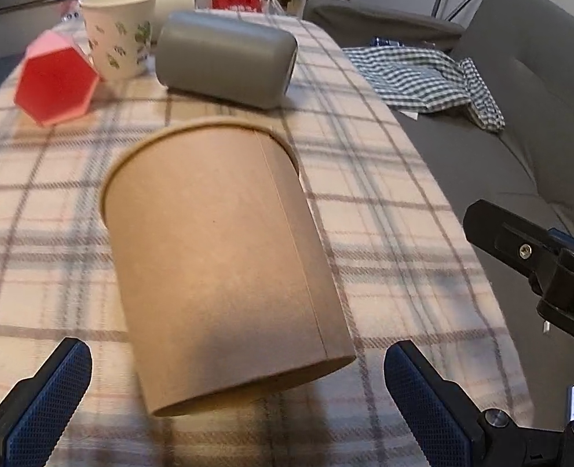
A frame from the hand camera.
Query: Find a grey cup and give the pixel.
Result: <227, 59>
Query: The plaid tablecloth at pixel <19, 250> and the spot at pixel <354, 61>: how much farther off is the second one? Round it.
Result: 0.71 metres
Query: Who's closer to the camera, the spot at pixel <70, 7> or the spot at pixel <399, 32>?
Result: the spot at pixel <399, 32>
